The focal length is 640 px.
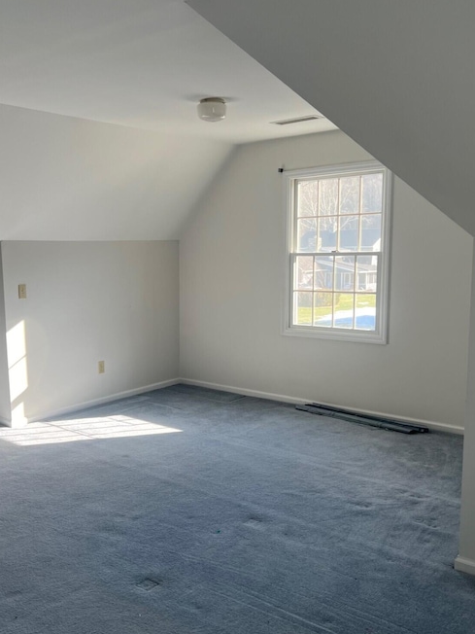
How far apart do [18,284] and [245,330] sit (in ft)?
7.00

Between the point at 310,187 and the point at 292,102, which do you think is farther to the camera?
the point at 310,187

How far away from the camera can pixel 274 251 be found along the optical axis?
5.81 m

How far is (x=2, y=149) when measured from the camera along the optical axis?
427cm

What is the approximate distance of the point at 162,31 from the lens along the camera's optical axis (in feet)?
9.21

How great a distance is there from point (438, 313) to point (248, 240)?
75.0 inches

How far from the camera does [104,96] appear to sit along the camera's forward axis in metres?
3.90

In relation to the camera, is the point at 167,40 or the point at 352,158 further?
the point at 352,158

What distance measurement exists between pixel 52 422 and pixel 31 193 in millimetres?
1855

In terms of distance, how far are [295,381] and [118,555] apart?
308 cm

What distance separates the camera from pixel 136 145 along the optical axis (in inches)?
200

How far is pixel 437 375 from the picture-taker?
16.3ft

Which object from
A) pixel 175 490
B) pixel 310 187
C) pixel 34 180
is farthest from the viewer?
pixel 310 187

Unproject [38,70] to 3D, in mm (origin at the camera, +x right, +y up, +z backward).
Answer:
(-1024, 1263, -3323)

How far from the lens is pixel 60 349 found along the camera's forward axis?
17.8 feet

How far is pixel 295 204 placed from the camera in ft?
18.7

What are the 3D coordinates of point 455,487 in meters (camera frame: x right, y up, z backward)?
(1.31, -1.03, -3.86)

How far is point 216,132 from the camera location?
5256mm

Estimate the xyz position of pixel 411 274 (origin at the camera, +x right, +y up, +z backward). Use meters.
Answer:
(1.34, 0.32, -5.03)

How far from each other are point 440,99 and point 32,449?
3.62 metres

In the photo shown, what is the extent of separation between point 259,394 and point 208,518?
8.88 feet

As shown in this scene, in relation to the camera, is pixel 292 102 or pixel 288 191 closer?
pixel 292 102

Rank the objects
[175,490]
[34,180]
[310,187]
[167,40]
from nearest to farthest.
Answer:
[167,40]
[175,490]
[34,180]
[310,187]
